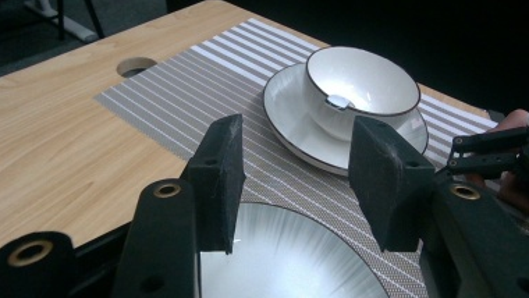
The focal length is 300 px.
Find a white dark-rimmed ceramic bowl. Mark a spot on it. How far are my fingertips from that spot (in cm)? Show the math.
Where the fingertips would meet: at (295, 151), depth ≈ 11.4 cm
White dark-rimmed ceramic bowl: at (357, 85), depth ≈ 33.9 cm
Forward = object depth - fingertip depth = 33.9 - 11.4 = 22.5 cm
Right of the fingertips ≈ 8.8 cm
Down from the fingertips ≈ -5.9 cm
Distance = √(forward² + right² + down²) = √(22.5² + 8.8² + (-5.9)²) = 24.9 cm
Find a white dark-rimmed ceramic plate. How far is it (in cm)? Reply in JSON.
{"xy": [325, 151], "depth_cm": 30.8}
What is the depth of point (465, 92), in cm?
112.8
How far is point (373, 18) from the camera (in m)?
1.187
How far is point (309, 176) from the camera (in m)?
0.293
